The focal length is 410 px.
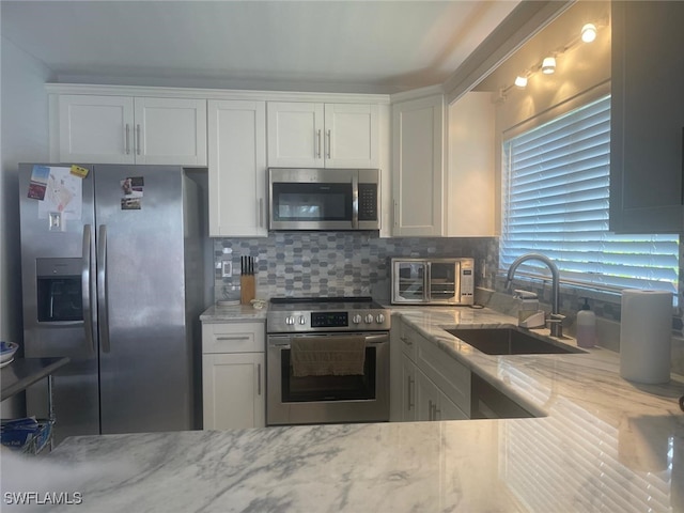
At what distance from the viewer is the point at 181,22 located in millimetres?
2123

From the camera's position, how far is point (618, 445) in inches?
33.0

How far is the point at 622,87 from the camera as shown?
1.11 metres

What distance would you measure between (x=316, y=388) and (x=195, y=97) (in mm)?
2008

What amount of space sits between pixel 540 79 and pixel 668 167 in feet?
5.02

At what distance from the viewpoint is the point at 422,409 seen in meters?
2.12

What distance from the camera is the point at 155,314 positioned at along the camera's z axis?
235 centimetres

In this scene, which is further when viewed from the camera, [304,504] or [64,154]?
[64,154]

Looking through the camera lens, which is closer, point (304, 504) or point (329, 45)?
point (304, 504)

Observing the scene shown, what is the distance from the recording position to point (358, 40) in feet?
7.59

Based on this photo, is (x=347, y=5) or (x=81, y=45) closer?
(x=347, y=5)

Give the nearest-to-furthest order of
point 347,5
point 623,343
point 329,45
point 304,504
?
point 304,504 → point 623,343 → point 347,5 → point 329,45

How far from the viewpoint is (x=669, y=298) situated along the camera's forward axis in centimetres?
121

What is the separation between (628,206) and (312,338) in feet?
5.95

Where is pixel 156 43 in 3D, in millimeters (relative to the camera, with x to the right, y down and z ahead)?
(-1051, -1208, 2348)

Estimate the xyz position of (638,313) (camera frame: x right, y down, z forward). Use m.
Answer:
(0.88, 0.17, 1.23)

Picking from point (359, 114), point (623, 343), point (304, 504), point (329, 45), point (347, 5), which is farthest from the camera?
point (359, 114)

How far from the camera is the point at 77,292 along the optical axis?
2299 millimetres

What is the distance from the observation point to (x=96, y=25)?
2160 millimetres

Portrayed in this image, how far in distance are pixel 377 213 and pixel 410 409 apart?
1250 mm

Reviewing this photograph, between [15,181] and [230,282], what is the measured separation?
4.56 ft

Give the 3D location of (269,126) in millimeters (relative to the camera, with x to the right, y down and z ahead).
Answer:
(-479, -862, 2750)

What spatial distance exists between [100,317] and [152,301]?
0.27 meters
